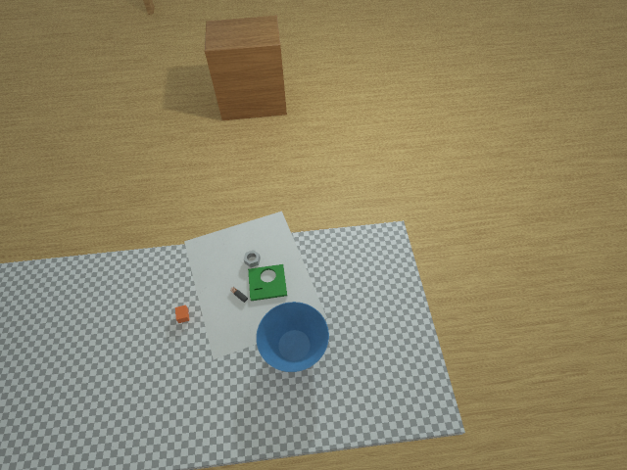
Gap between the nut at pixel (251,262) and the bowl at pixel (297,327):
169 millimeters
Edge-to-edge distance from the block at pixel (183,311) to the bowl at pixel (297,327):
193 millimeters
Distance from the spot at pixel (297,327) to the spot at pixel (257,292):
142 millimeters
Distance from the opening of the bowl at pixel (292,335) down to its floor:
65 millimeters
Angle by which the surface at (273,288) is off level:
0°
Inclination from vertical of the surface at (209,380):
90°
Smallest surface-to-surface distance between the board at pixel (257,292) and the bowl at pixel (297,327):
75 millimeters
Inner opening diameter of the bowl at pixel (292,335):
159 millimeters
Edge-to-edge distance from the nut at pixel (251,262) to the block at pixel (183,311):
184 millimeters
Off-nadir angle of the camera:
34°
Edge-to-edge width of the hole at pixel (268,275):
41 millimeters
